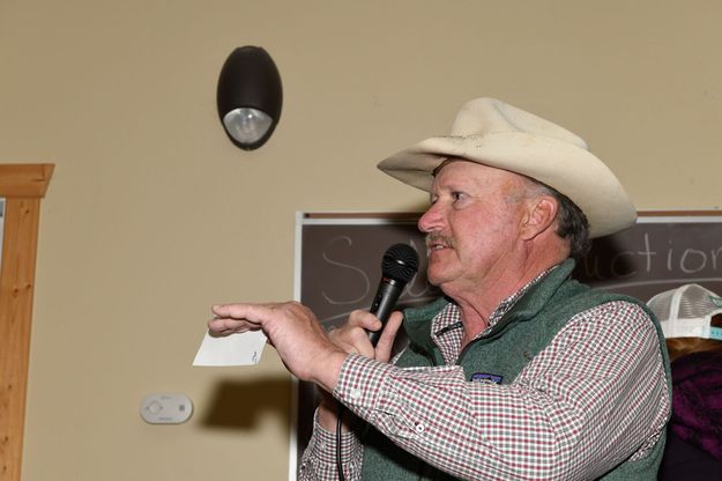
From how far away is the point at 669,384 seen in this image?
169 cm

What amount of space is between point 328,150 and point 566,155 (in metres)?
1.19

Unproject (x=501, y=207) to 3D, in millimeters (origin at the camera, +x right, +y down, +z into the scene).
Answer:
(290, -68, 1921)

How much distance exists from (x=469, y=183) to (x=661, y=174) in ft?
3.82

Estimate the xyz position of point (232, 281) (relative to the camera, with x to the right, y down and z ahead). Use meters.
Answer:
(-0.39, 0.13, 2.87)

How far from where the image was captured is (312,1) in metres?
3.06

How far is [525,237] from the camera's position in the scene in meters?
1.95

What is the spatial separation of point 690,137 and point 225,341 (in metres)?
1.82

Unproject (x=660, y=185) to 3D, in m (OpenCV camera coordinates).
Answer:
(0.91, -0.17, 2.86)

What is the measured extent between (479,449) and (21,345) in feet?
6.40

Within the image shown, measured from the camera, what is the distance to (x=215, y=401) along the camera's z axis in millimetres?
2791

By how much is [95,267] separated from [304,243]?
0.67m

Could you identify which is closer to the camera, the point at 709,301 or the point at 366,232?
the point at 709,301

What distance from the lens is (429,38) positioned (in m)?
3.01

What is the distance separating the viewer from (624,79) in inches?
116

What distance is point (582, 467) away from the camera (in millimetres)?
1396

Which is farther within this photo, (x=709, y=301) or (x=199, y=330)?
(x=199, y=330)

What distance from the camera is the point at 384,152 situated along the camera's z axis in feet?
9.62

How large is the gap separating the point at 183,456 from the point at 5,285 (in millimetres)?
782

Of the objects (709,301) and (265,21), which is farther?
(265,21)

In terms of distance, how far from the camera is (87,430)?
2.82 meters
